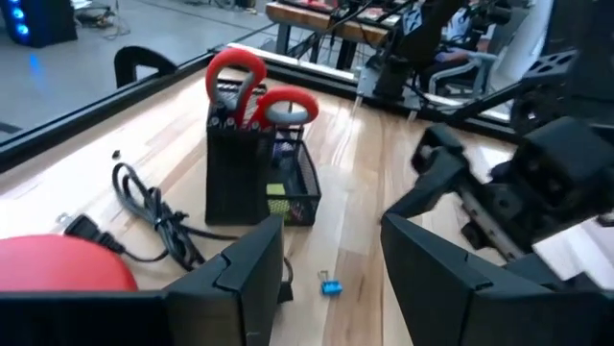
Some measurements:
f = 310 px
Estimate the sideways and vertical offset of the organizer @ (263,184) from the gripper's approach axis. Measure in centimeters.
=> Left 5.0cm and down 4.3cm
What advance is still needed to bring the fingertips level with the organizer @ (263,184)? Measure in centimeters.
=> 15.4cm
